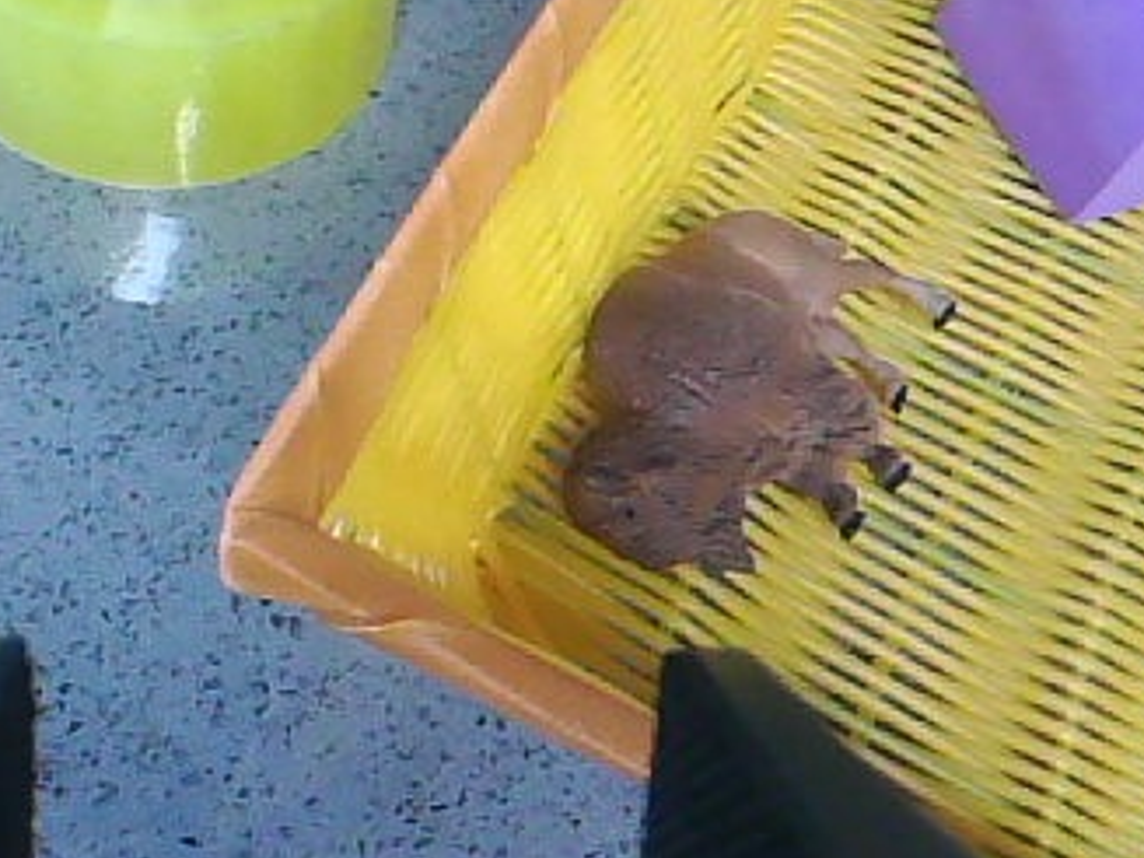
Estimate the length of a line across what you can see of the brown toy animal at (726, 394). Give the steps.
True size ≈ 5.5 cm
Opposite edges: (586, 356), (883, 438)
Size in the image = √((883 − 586)² + (438 − 356)²) = 308 px
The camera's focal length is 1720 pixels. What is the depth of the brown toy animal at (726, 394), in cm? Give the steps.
Distance from the camera = focal length × true size / size in the image = 1720 × 5.5 / 308 = 30.7 cm
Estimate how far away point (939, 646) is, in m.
0.320
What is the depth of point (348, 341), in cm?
27.1
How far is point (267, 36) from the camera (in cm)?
34.2
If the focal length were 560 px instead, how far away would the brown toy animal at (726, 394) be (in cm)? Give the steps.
Distance from the camera = focal length × true size / size in the image = 560 × 5.5 / 308 = 10.0 cm
